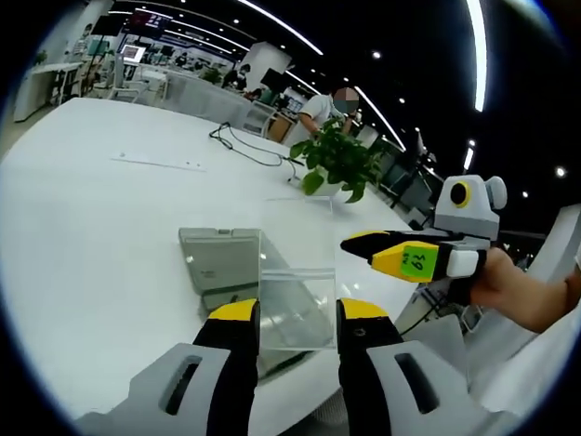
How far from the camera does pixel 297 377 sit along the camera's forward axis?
7.75 inches

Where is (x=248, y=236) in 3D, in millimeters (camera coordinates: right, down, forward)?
(-75, 33, 346)

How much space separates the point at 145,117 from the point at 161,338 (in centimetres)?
80.7

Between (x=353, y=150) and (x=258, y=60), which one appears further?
(x=258, y=60)

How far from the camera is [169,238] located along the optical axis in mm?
273

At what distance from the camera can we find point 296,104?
5000 mm

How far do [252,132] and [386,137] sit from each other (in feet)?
12.86

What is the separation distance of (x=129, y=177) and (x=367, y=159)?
692 mm

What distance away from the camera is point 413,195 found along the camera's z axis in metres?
4.52

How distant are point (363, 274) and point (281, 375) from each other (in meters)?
0.37

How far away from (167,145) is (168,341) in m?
0.55

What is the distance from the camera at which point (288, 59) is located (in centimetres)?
408.9

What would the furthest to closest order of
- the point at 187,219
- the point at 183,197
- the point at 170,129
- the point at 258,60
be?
the point at 258,60 → the point at 170,129 → the point at 183,197 → the point at 187,219

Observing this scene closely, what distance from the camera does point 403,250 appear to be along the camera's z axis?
0.362 ft

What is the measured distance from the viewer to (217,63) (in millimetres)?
4310

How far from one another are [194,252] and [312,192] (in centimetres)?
49.9

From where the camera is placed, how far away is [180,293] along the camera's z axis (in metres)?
0.22

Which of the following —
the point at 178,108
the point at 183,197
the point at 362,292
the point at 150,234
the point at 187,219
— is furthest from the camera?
the point at 178,108

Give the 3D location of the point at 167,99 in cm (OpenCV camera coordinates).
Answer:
(-121.2, -115.1, 137.2)

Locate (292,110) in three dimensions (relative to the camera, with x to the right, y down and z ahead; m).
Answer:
(0.037, -3.109, 5.055)

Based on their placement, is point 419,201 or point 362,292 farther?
point 419,201

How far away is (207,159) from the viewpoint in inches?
21.82

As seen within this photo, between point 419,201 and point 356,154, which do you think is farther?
point 419,201
